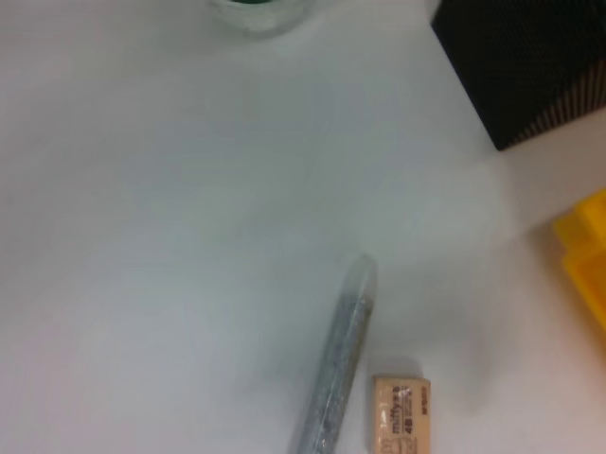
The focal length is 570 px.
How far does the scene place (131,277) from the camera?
0.243 meters

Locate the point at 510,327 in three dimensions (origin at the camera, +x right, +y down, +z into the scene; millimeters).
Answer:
(85, 42, 243)

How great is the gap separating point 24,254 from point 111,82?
0.085 m

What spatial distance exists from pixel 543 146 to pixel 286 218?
0.120 m

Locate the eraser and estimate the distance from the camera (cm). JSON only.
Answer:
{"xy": [401, 416], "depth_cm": 22.4}

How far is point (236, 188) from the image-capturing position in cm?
25.3

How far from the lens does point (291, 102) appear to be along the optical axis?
0.861 feet

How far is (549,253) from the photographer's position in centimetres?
25.0

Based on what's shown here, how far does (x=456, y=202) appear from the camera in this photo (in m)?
0.254

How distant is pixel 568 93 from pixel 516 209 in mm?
66

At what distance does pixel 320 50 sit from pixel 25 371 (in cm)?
18.8

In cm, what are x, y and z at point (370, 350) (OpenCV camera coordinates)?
(2.6, 5.1, 24.0)

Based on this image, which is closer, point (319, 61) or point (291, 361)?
point (291, 361)

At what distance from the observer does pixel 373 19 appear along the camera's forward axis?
0.894 feet

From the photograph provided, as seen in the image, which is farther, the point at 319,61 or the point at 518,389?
the point at 319,61

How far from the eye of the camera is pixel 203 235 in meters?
0.248

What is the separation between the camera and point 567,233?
0.213 metres
